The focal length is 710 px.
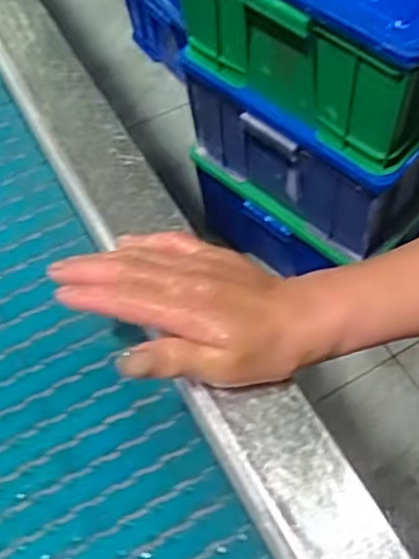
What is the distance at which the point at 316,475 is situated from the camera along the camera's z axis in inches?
15.35

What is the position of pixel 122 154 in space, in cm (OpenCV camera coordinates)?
(-6.3, -9.0, 51.3)

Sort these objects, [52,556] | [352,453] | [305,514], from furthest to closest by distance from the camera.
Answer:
1. [352,453]
2. [52,556]
3. [305,514]

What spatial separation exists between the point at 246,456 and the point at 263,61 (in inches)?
29.23

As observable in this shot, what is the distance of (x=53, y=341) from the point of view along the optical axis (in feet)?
1.598

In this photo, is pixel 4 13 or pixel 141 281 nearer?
pixel 141 281

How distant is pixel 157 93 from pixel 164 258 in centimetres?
144.2

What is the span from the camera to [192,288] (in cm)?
40.2

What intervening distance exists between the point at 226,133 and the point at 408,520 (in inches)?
28.60

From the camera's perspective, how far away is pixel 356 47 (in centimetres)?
84.6

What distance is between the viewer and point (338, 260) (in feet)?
4.122

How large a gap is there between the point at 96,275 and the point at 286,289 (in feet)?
0.361

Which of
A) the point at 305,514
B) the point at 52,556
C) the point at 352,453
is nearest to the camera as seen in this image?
the point at 305,514

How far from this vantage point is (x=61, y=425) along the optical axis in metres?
0.458

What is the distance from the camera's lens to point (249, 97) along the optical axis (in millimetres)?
1093

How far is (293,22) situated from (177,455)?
61.6 centimetres

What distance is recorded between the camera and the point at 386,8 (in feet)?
2.768

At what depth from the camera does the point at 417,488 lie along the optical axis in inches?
48.96

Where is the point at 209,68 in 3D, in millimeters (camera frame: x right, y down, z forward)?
(0, -337, 1126)

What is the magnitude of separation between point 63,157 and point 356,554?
0.318 m

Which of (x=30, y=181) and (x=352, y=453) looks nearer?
(x=30, y=181)

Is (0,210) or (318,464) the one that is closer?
(318,464)

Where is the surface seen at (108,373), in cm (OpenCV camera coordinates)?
(-6.5, 6.0, 47.2)
